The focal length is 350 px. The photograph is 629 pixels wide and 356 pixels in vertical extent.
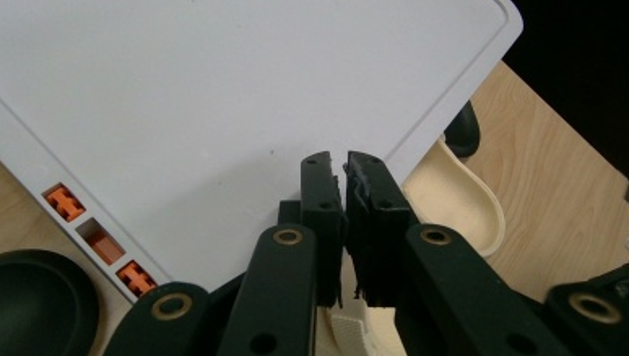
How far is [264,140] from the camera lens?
0.385 ft

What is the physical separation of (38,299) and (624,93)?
0.69 metres

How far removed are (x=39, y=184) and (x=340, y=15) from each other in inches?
5.07

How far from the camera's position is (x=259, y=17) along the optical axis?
139mm

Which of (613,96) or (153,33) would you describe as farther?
(613,96)

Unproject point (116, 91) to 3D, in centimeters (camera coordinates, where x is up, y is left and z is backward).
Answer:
(2.6, 6.0, -10.5)

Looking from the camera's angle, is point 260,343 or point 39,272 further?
point 39,272

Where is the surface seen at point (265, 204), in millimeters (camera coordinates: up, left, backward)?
(-8, 15, -108)

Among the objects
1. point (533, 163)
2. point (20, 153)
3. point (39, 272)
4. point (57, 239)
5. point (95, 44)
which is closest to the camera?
point (20, 153)

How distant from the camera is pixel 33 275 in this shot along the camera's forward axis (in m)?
0.20

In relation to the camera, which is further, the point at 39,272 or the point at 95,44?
the point at 39,272

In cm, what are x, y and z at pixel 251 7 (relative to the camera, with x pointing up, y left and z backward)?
(6.8, 2.5, -13.9)

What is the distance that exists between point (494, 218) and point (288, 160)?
30.9 cm

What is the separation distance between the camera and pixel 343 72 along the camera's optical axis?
0.466ft

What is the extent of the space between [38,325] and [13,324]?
0.037ft

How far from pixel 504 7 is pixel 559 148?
0.34 metres

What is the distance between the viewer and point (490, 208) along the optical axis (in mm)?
359

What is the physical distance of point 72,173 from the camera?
0.298ft

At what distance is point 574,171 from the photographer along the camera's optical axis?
0.45 metres

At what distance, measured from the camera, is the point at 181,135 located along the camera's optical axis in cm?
10.7

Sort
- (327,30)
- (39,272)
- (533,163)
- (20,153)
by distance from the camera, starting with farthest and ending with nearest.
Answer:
(533,163)
(39,272)
(327,30)
(20,153)

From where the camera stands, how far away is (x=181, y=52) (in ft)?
0.39

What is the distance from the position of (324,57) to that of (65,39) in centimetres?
8.8
